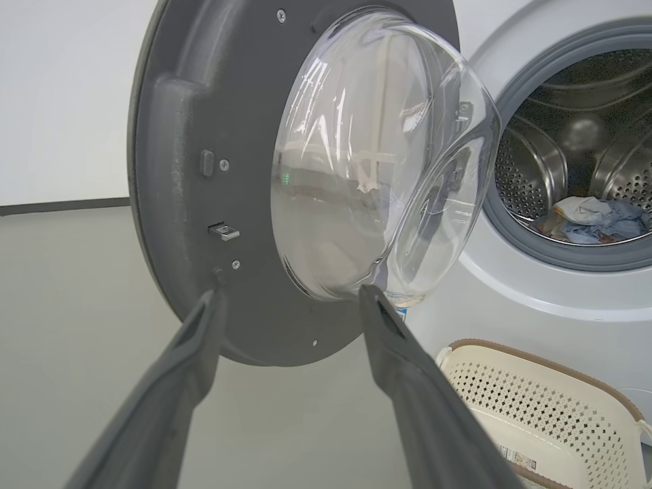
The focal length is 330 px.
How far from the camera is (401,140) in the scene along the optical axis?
11.37 inches

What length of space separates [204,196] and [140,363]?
0.636 metres

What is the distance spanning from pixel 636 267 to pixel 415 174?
0.419 metres

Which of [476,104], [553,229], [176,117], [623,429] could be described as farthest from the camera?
[553,229]

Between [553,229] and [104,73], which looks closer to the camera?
[553,229]

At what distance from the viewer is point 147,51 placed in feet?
0.572

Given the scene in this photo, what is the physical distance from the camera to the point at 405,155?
0.294m

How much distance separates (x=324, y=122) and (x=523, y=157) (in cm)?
74.5

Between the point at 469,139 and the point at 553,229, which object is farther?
the point at 553,229

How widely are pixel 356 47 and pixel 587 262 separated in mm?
493

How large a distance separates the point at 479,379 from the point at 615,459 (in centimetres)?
20.8

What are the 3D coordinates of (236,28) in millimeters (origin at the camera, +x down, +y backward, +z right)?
(-127, -186, -52)

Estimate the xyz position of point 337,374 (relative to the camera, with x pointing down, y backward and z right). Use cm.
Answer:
(27.0, -70.0, 2.3)

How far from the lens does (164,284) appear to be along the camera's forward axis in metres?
0.217

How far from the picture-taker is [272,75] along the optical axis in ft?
0.701

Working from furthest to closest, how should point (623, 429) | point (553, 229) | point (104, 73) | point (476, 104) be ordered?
point (104, 73), point (553, 229), point (623, 429), point (476, 104)

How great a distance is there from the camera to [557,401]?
0.575 meters

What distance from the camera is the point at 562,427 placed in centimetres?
57.9

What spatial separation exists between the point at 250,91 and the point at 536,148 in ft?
2.633

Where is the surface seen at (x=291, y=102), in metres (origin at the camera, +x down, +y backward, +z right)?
(-0.101, -0.234, -0.025)

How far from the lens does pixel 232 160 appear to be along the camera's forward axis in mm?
212

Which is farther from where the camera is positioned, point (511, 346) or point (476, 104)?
point (511, 346)

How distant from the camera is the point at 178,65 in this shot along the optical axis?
0.600ft
